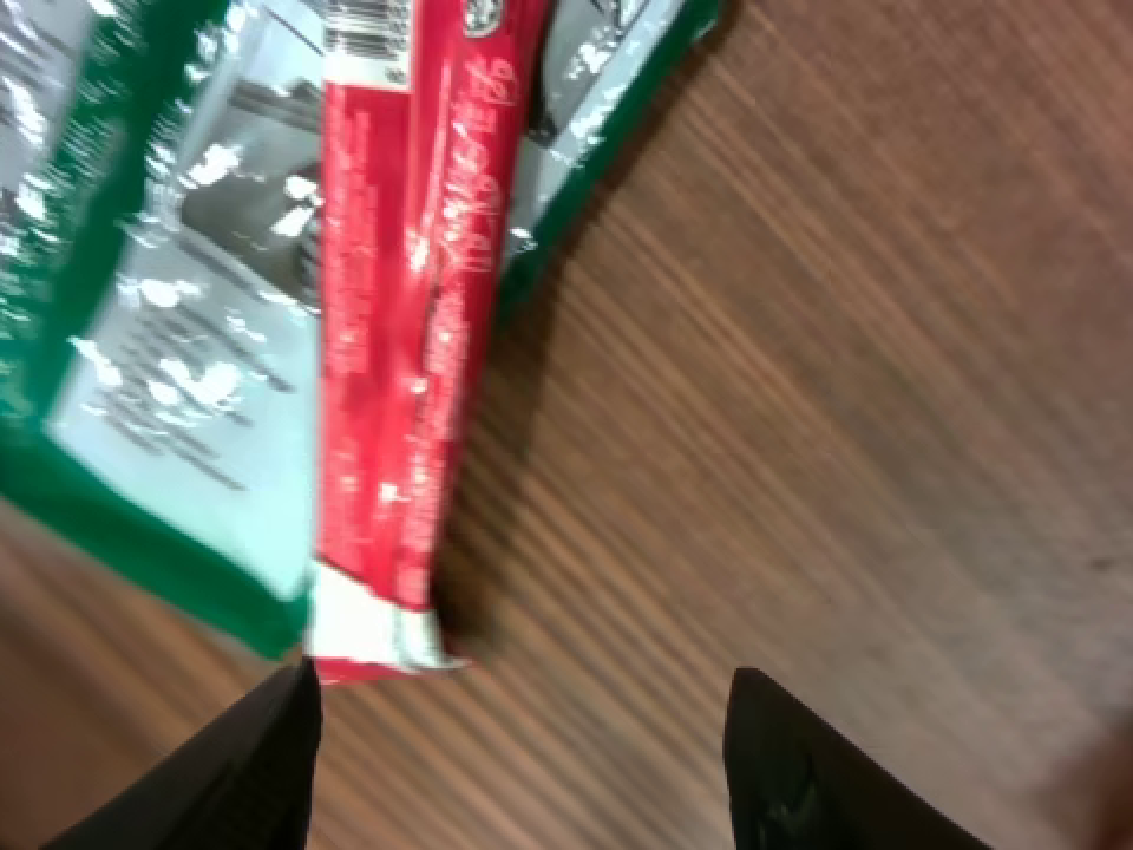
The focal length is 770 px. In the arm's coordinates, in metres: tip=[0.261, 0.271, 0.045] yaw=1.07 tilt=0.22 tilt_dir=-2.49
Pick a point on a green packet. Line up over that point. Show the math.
Green packet: pixel (48, 201)
Where the gripper would land: (581, 508)
Error right in the image ≈ -0.097 m
Error up in the image ≈ 0.056 m
Image right, in the arm's axes = (cos(yaw), sin(yaw)) = (cos(1.07), sin(1.07)) = (0.480, 0.877)
Image up, in the arm's axes = (-sin(yaw), cos(yaw)) = (-0.877, 0.480)
Move = error right · image right + error up · image up = -0.097 · (0.480, 0.877) + 0.056 · (-0.877, 0.480) = (-0.096, -0.058) m
New position = tip + move = (0.261, 0.271) + (-0.096, -0.058) = (0.165, 0.213) m
Distance to move = √((-0.096)² + (-0.058)²) = 0.112 m
Lined up before the move (within 0.02 m)? 0.112 ≥ 0.02, so no
